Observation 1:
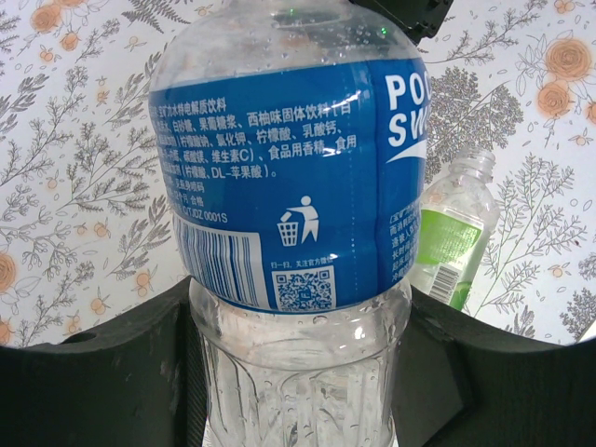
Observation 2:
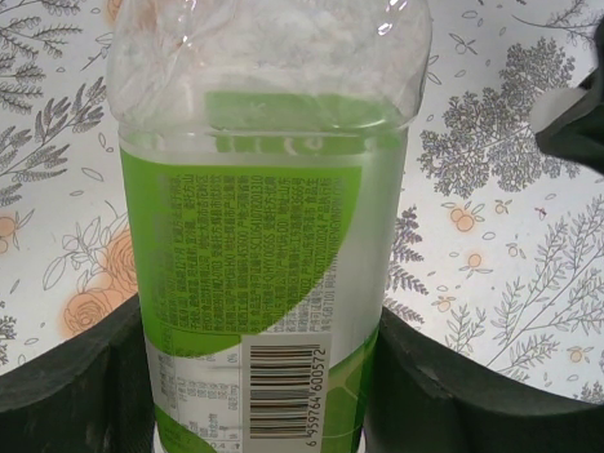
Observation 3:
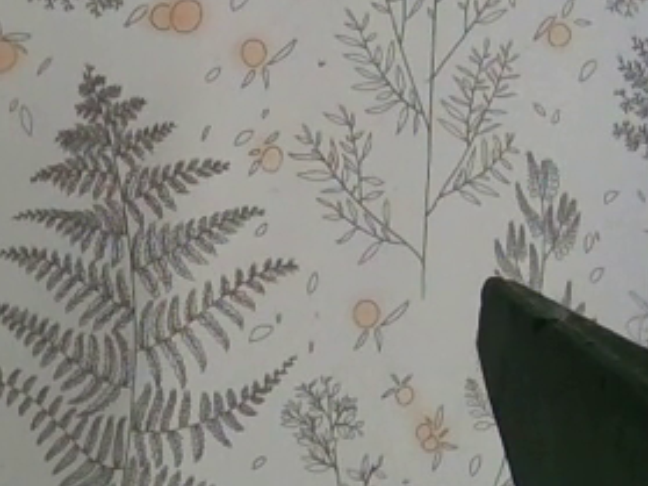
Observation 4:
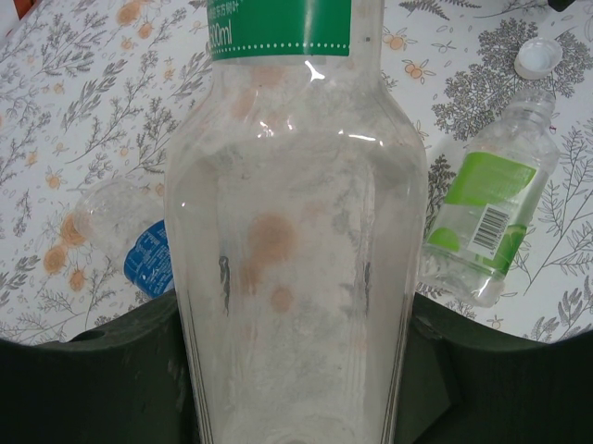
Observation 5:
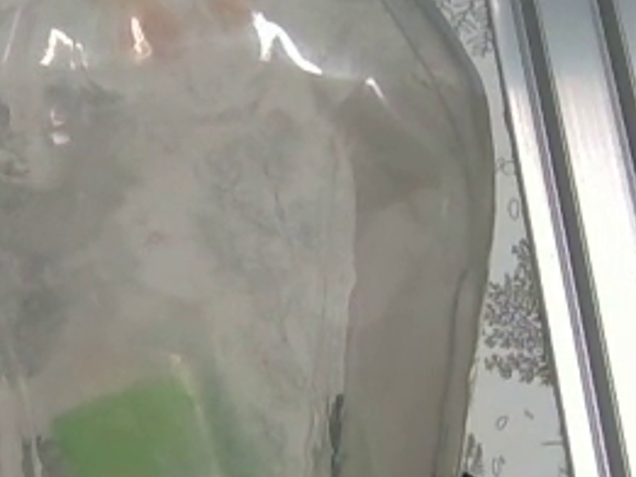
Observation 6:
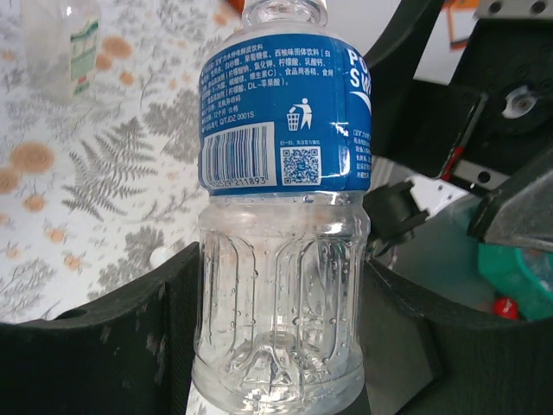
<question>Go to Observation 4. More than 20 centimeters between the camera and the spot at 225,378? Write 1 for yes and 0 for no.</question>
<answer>0</answer>
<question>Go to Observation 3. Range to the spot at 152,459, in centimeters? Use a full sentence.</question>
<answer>The distance from the camera to the spot at 152,459 comes out to 28.4 centimeters.</answer>
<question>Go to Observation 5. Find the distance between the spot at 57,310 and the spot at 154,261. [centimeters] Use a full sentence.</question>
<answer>The direct distance between the spot at 57,310 and the spot at 154,261 works out to 0.8 centimeters.</answer>
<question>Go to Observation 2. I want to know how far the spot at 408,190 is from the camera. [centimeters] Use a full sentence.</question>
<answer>Seen from the camera, the spot at 408,190 lies at a depth of 31.3 centimeters.</answer>
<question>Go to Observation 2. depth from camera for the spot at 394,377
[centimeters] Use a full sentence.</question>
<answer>Along the camera's viewing axis, the spot at 394,377 is 9.6 centimeters out.</answer>
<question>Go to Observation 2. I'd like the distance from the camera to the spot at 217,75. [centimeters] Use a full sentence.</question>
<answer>The distance from the camera to the spot at 217,75 comes out to 7.9 centimeters.</answer>
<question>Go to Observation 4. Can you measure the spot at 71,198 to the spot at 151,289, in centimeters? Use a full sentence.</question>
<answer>The 3D distance between the spot at 71,198 and the spot at 151,289 comes to 18.6 centimeters.</answer>
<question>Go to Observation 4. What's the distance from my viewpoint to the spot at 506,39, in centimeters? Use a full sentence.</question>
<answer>The z-distance from the camera to the spot at 506,39 is 31.2 centimeters.</answer>
